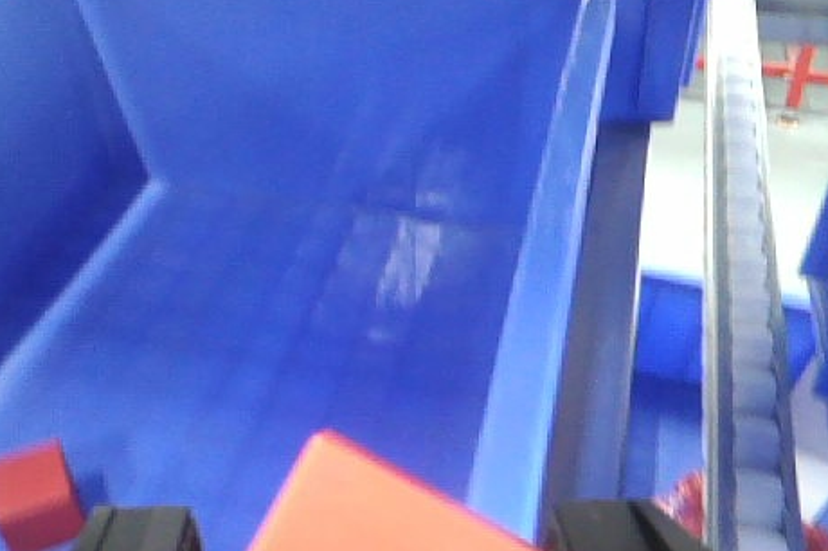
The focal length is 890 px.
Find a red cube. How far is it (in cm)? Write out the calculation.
Pixel: (33, 499)
Edges: (17, 453), (48, 547)
Size in the image = √((48 − 17)² + (547 − 453)²) = 99 px
Real size ≈ 4.6 cm
Depth = focal length × real size / size in the image = 890 × 4.6 / 99 = 41.4 cm
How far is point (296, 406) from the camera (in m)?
0.49
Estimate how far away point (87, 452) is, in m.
0.47
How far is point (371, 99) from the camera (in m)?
0.56
